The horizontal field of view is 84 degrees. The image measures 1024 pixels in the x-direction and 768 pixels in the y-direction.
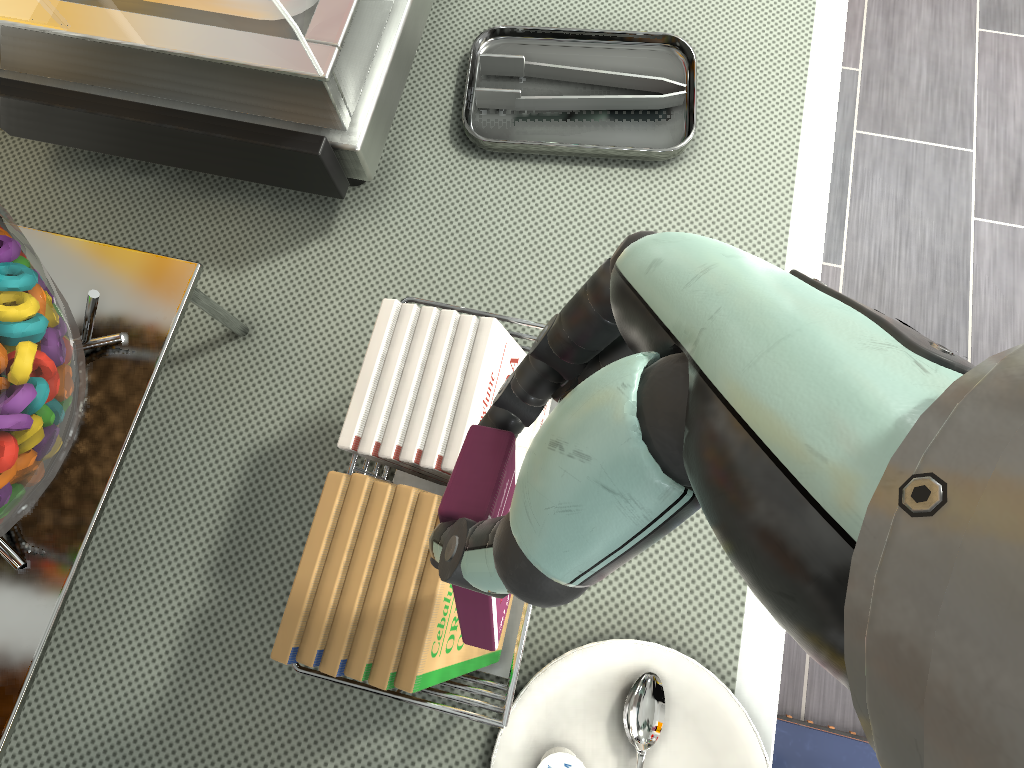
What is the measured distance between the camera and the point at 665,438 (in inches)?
3.42

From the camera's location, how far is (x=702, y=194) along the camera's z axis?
0.479m

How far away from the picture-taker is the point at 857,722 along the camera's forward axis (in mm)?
1174

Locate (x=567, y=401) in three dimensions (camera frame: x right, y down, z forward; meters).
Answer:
(0.010, 0.003, 0.101)

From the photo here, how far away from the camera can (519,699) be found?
0.369 m

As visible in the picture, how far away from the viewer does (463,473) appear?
0.573ft

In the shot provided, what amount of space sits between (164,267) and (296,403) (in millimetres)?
130

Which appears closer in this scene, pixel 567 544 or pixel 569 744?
pixel 567 544

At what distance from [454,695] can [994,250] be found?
177.0 cm

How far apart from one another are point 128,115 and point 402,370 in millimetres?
291

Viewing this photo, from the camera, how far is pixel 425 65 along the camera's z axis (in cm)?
52.3

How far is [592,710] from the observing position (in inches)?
14.70

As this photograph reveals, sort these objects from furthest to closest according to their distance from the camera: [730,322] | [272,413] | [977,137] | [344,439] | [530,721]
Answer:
[977,137], [272,413], [530,721], [344,439], [730,322]

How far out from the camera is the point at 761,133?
493mm

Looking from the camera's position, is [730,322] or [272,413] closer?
[730,322]

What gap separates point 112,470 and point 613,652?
1.080ft

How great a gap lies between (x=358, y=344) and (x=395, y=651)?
0.248 metres

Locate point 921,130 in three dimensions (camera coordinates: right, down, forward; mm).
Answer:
(1115, -690, 1546)

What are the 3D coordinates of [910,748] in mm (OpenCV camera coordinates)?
(33, 30, 47)

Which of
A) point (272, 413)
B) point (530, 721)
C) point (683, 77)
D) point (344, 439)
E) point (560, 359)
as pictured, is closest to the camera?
point (560, 359)

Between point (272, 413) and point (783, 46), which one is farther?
point (783, 46)

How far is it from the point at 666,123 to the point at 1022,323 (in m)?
1.435

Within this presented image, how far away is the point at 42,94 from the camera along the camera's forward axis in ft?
1.341
